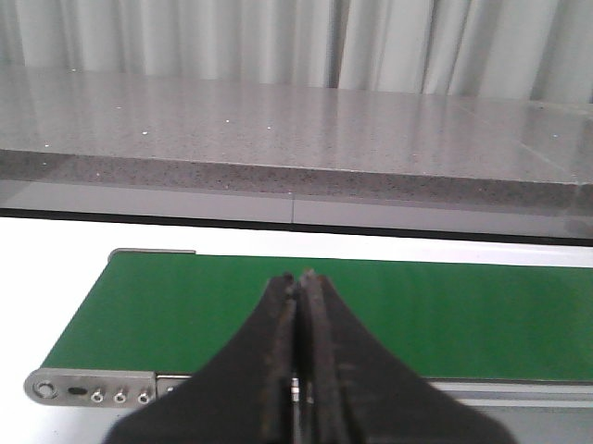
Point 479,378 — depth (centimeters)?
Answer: ~30.4cm
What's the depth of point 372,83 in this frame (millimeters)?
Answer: ~1045mm
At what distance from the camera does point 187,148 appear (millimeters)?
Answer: ~624mm
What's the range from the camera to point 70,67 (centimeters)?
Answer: ~106.4cm
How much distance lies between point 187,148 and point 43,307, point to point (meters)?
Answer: ~0.266m
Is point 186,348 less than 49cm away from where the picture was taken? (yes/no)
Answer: yes
